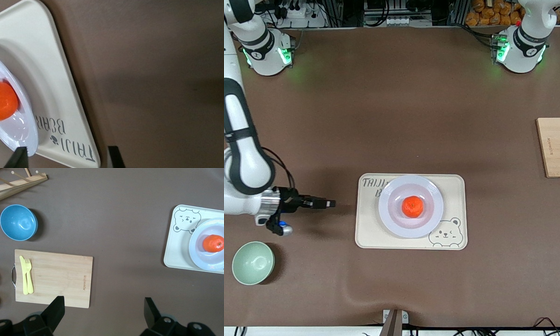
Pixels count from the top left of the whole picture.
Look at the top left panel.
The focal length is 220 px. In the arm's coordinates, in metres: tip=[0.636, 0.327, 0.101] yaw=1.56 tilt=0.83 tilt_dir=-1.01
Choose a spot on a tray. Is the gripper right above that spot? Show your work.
Tray: pixel (42, 51)
Where the gripper would land: (136, 95)
Offset right in the picture ≈ -0.142 m
Offset up in the picture ≈ 0.012 m
Picture right, in the arm's axes = (cos(yaw), sin(yaw)) = (cos(1.56), sin(1.56)) = (0.011, 1.000)
Picture up, in the arm's axes = (-sin(yaw), cos(yaw)) = (-1.000, 0.011)
Move = offset right · picture right + offset up · picture up = -0.142 · (0.011, 1.000) + 0.012 · (-1.000, 0.011) = (-0.014, -0.142) m
New position = tip + move = (0.636, 0.327) + (-0.014, -0.142) = (0.622, 0.185) m
Distance to move = √((-0.014)² + (-0.142)²) = 0.143 m
Lined up (within 0.02 m)? 0.143 ≥ 0.02, so no
